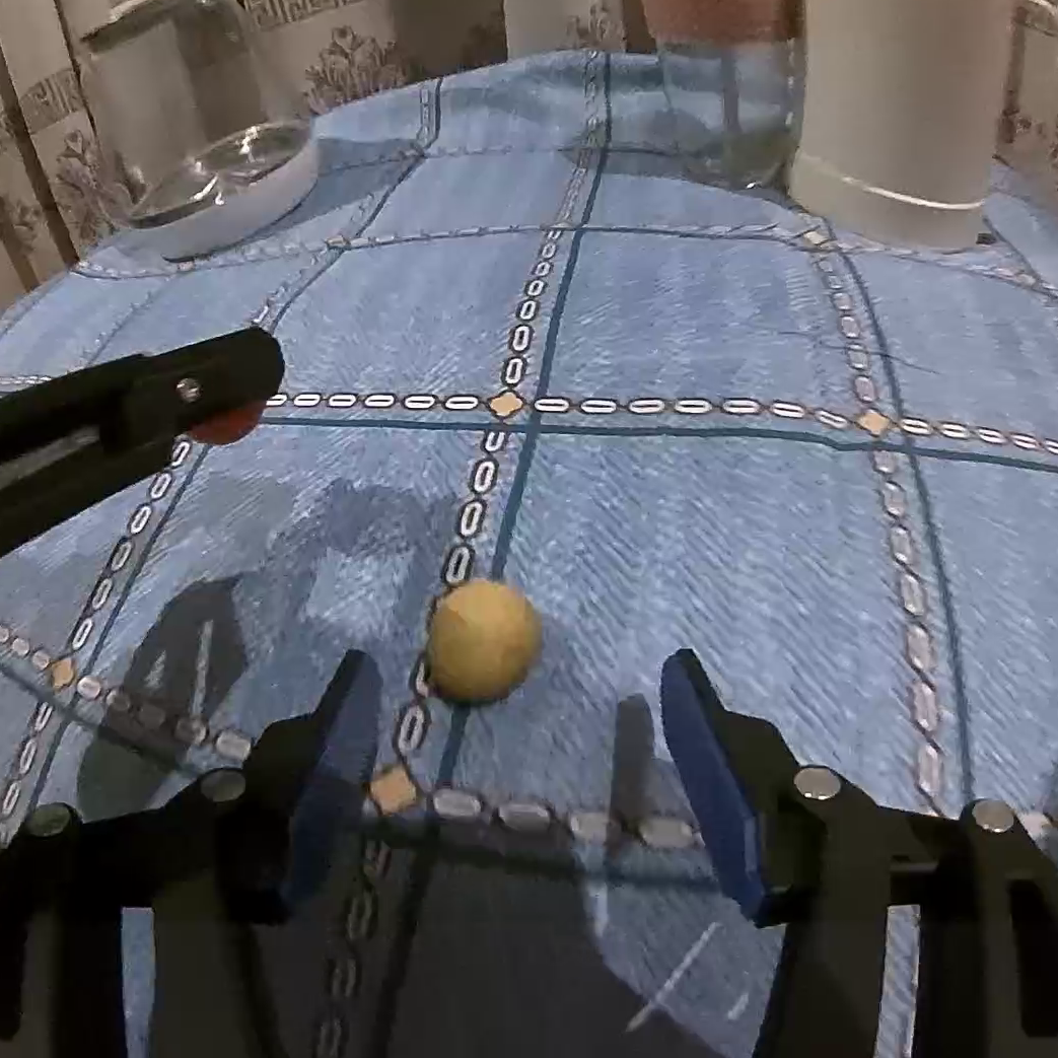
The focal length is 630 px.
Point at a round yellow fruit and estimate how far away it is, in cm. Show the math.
Location: (484, 642)
Endpoints: (477, 706), (490, 579)
Size in pixels = √((490 - 477)² + (706 - 579)²) = 128 px
True size ≈ 3.0 cm
Distance from the camera = focal length × true size / size in pixels = 630 × 3.0 / 128 = 14.8 cm
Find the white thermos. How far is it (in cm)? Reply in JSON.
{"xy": [898, 67], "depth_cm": 19.4}
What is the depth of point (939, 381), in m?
0.185
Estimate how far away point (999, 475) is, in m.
0.159
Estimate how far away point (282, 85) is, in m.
0.409
